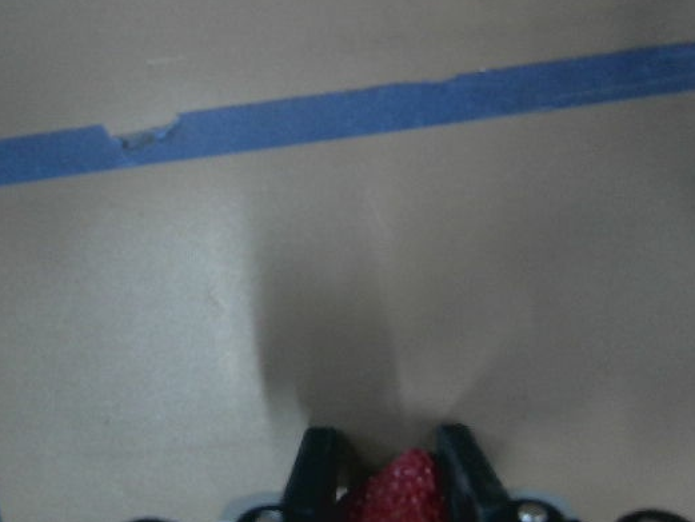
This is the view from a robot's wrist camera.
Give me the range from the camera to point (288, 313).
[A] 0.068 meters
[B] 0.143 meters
B
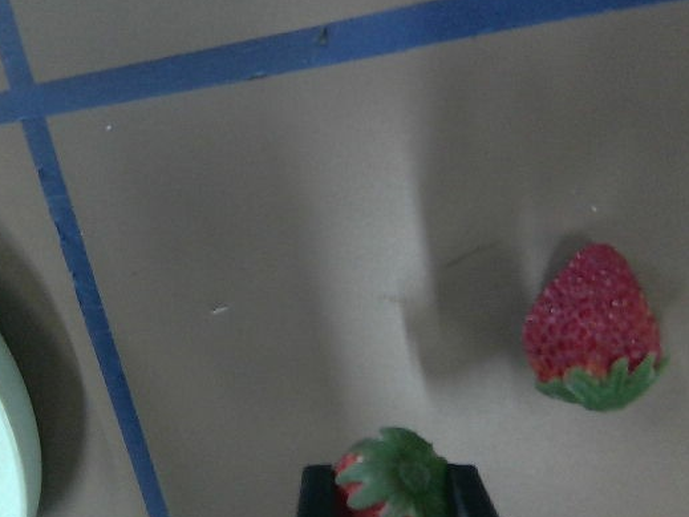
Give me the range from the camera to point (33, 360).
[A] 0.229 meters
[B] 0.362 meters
A
